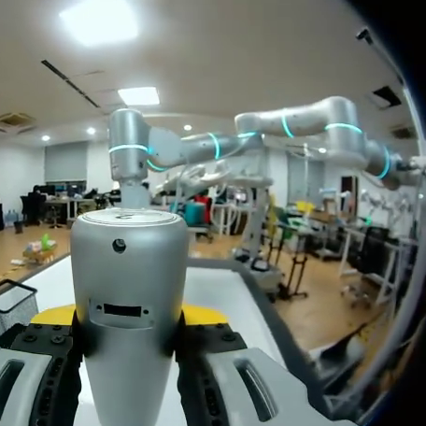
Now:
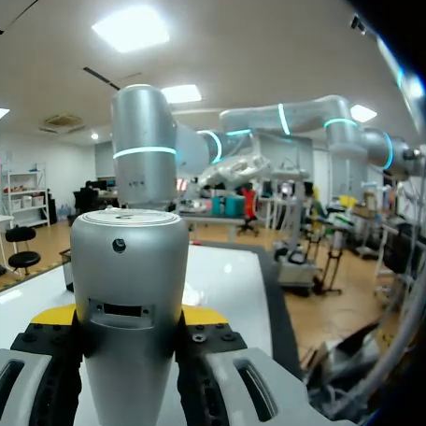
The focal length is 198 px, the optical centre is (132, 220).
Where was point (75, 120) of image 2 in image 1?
[27, 120]
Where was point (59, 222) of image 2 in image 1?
[6, 229]
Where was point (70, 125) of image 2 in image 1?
[21, 125]
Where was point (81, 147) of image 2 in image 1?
[31, 148]
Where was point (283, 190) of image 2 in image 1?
[236, 196]
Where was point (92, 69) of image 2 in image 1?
[50, 63]
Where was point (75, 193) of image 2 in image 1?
[22, 198]
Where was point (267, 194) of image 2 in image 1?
[221, 201]
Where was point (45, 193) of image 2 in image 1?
out of view
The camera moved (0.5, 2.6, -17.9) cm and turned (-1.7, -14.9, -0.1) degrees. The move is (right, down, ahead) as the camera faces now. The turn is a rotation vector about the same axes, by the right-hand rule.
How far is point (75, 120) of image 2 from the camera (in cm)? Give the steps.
In image 1: (27, 120)
Lens distortion: too large to triangulate
Depth by eye ≈ 399.1 cm
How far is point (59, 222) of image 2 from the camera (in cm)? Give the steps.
In image 1: (6, 229)
Lens distortion: too large to triangulate
Depth by eye ≈ 538.0 cm
